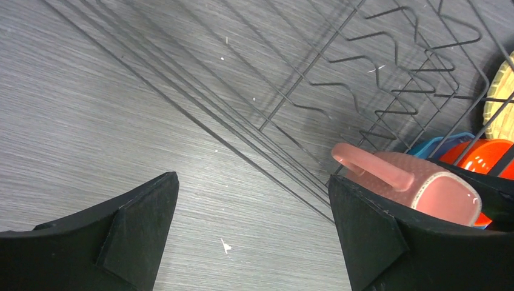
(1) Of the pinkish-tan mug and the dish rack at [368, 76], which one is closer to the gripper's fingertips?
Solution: The pinkish-tan mug
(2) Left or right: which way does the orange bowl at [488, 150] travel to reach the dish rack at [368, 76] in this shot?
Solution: Left
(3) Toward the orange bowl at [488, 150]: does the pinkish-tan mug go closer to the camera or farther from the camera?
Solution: Farther
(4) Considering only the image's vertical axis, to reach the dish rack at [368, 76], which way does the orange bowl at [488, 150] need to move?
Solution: Up
